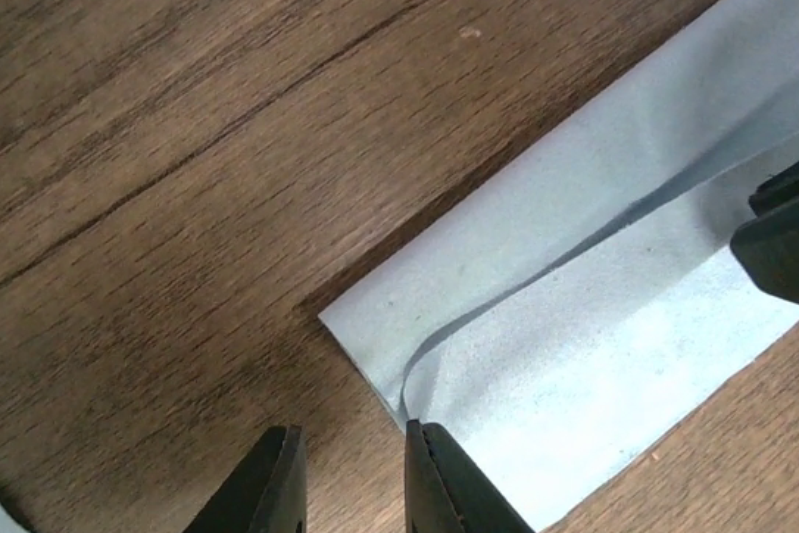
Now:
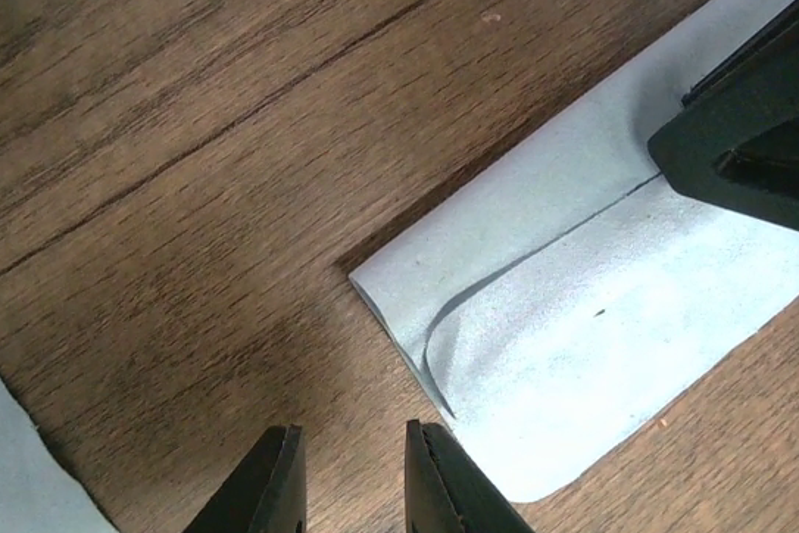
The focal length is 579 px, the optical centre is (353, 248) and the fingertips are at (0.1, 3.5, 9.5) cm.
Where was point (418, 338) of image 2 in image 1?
[394, 379]
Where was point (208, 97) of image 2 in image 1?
[164, 128]
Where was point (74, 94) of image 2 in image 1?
[18, 128]
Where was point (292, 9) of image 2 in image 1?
[253, 30]
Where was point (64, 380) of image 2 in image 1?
[17, 431]
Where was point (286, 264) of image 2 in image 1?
[252, 303]
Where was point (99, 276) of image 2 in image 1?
[52, 321]
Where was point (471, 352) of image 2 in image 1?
[451, 393]
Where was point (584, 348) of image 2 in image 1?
[572, 382]
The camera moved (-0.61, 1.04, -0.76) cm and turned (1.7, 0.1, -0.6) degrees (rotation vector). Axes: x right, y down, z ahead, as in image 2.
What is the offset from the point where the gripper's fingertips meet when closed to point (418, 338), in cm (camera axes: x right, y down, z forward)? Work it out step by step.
Match in image 1: (394, 379)
Lens distortion: small
Without the rotation = (394, 379) rotated by (-1.7, -0.1, 0.6) degrees = (392, 398)
Parallax in y = 398 - 338 = 60 px
Pixels from centre = 398 - 248 = 150 px
Depth = (focal length × move down - pixels from centre × move ahead) / parallax = (579 × 1.04 - 150 × (-0.76)) / 60 = (602.16 - (-114)) / 60 = 716.16 / 60 = 11.9 cm
Right of the camera = (x - centre x) × depth / focal length = (418 - 353) × 11.9 / 579 = 1.3 cm
Down from the camera = (y - centre y) × depth / focal length = (338 - 248) × 11.9 / 579 = 1.8 cm
From the fingertips = (right, down, depth) - fingertips = (1.3, 1.8, 11.9) - (0.1, 3.5, 9.5) = (1.2, -1.7, 2.4) cm
Between the fingers? no
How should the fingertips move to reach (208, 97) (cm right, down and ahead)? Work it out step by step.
Match in image 1: (164, 128)
Lens distortion: small
Without the rotation = (164, 128) rotated by (-1.7, -0.1, 0.6) degrees = (165, 144)
Parallax in y = 144 - 97 = 47 px
Pixels from centre = 144 - 248 = -104 px
Depth = (focal length × move down - pixels from centre × move ahead) / parallax = (579 × 1.04 - (-104) × (-0.76)) / 47 = (602.16 - 79.04) / 47 = 523.12 / 47 = 11.1 cm
Right of the camera = (x - centre x) × depth / focal length = (208 - 353) × 11.1 / 579 = -2.8 cm
Down from the camera = (y - centre y) × depth / focal length = (97 - 248) × 11.1 / 579 = -2.9 cm
From the fingertips = (right, down, depth) - fingertips = (-2.8, -2.9, 11.1) - (0.1, 3.5, 9.5) = (-2.9, -6.4, 1.6) cm
Between the fingers? no
